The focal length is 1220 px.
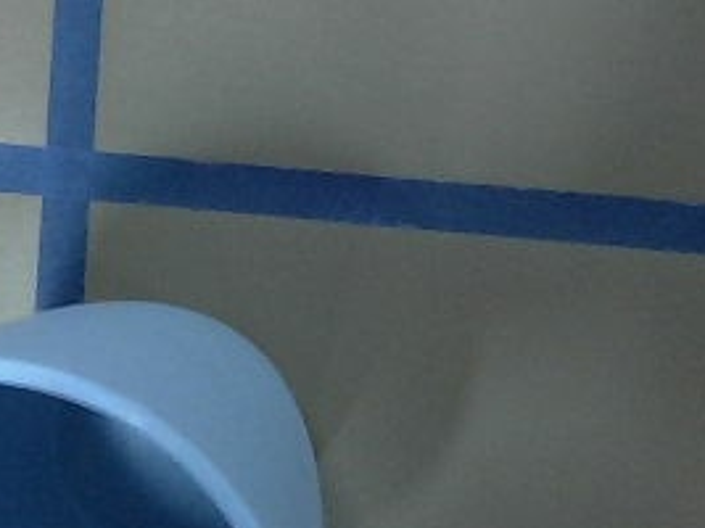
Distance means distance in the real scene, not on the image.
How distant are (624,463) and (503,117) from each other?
0.233 feet

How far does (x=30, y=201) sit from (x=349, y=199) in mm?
63

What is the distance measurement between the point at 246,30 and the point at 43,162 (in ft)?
0.16

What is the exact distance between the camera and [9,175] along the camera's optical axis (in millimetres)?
240

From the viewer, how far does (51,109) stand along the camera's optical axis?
0.779 ft

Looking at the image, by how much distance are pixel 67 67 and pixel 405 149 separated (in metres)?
0.07

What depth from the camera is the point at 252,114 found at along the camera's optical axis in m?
0.23

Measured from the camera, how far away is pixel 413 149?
0.769 feet

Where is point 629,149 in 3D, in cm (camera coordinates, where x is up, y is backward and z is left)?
(2.2, -23.2, -5.2)

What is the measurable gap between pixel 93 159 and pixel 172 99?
2.0 centimetres

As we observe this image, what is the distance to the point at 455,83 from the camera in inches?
9.14

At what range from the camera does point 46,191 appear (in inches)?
9.45

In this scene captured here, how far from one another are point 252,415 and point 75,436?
75 millimetres

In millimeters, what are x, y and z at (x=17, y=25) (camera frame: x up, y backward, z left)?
(47, -235, 66)

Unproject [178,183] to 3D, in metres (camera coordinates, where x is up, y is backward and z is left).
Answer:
(0.016, -0.239, 0.034)

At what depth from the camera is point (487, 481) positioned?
0.24 m

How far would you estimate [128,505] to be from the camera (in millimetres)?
246

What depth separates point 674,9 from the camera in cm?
22.8
